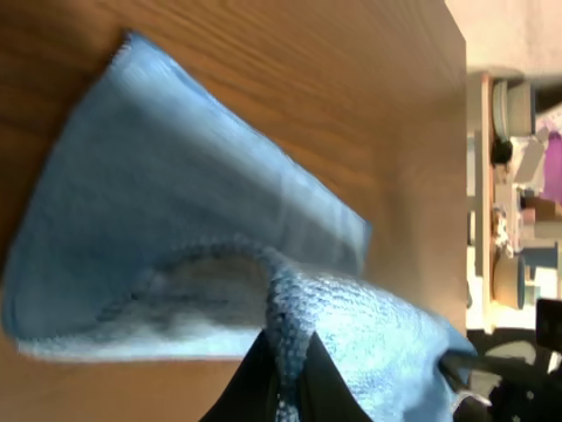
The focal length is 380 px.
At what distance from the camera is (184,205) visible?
0.661 feet

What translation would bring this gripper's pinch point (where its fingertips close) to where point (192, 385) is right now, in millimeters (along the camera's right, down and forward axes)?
(-48, 61, 112)

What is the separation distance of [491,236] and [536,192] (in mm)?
669

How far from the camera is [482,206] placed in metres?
1.11

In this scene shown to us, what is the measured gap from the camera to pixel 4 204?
5.30 inches

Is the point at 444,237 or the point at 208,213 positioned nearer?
the point at 208,213

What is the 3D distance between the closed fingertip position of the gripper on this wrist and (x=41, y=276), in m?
0.10

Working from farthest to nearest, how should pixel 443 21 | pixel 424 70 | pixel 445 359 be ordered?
pixel 443 21
pixel 424 70
pixel 445 359

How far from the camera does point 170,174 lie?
194 mm

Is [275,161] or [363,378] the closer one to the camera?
[363,378]

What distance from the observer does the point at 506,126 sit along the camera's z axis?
1.21m

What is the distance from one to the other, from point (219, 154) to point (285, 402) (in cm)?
17.0

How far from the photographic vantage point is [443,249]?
692 millimetres

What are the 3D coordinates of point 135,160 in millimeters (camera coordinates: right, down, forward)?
(-68, -24, 178)

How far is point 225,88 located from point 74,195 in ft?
0.36

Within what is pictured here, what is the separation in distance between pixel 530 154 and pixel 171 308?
4.484 feet

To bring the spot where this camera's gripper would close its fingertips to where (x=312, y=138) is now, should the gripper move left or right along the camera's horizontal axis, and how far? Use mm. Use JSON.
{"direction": "right", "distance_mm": 25}

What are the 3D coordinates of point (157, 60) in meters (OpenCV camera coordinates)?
(-0.060, -0.073, 0.183)

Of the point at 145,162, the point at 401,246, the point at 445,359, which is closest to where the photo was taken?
the point at 145,162

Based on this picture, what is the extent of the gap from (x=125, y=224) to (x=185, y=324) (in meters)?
0.06

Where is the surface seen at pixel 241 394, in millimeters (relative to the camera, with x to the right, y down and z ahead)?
(-6, 30, 62)

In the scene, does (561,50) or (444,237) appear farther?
(561,50)

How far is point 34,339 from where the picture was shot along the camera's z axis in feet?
0.47

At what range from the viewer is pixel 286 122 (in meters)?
0.28

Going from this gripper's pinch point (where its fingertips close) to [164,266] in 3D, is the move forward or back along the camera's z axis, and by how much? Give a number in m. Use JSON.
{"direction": "forward", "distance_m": 0.094}

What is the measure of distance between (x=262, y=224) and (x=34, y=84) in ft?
0.49

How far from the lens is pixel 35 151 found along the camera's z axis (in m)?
0.14
